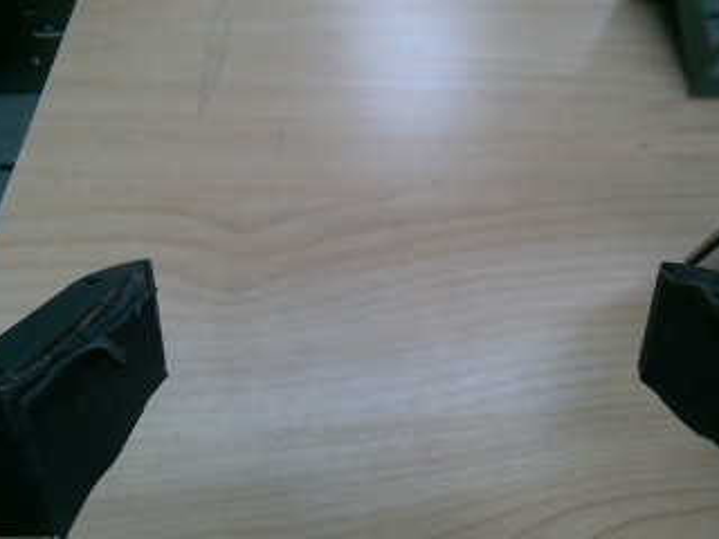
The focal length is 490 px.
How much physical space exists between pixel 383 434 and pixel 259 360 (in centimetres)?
4.6

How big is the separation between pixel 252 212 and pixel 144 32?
0.430 feet

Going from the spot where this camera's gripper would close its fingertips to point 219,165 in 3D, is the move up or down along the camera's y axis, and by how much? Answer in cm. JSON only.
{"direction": "up", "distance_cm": 4.5}

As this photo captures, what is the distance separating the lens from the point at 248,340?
16.0cm

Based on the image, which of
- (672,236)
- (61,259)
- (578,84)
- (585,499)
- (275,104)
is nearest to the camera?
(585,499)

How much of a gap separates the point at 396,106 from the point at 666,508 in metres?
0.182

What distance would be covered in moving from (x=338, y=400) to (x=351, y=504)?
1.17 inches

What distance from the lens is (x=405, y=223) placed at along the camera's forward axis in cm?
19.0

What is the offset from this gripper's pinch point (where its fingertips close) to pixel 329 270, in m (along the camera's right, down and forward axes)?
(-0.019, -0.002, 0.065)

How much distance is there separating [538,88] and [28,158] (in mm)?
230

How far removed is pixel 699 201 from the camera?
206mm

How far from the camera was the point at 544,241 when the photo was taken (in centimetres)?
19.0

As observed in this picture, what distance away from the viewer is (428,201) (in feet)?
0.646

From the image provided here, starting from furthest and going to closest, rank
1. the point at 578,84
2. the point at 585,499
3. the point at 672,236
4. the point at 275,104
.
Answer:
the point at 578,84, the point at 275,104, the point at 672,236, the point at 585,499

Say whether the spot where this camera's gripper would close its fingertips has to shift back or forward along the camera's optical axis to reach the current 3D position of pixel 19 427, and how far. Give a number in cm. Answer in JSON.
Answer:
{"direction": "back", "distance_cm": 5.6}

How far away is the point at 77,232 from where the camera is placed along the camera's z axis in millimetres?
178

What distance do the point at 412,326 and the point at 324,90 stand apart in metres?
0.124

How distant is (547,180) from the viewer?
0.207m

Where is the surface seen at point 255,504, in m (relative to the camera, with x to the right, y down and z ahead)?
(-0.029, 0.066, 0.135)

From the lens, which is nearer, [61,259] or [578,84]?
[61,259]

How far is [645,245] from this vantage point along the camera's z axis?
19.2 centimetres

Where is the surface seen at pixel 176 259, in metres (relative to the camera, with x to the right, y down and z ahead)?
(-0.066, -0.004, 0.175)

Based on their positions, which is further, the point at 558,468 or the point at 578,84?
the point at 578,84

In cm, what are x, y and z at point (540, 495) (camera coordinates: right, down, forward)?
(5.2, 6.6, 14.2)

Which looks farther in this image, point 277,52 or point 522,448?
point 277,52

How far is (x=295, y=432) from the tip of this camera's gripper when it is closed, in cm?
6.4

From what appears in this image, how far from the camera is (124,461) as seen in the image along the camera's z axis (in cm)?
13.8
